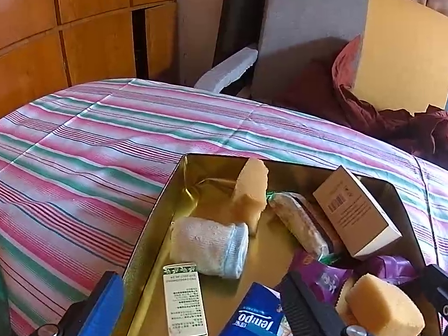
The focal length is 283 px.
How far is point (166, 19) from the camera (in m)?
1.127
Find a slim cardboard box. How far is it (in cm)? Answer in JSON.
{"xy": [184, 308], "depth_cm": 21.4}
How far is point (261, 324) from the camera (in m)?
0.204
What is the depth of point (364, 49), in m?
0.774
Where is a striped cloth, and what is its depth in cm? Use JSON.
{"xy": [62, 163], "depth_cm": 41.4}
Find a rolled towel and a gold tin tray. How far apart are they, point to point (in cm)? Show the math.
Rolled towel: pixel (211, 248), depth ~ 24.9 cm
Gold tin tray: pixel (144, 241), depth ~ 25.4 cm
Difference in the image plane ~ 6.1 cm
Depth difference = 25.4 - 24.9 = 0.5 cm
Straight-line distance = sqrt(difference in the image plane**2 + depth difference**2) = sqrt(6.1**2 + 0.5**2) = 6.1 cm
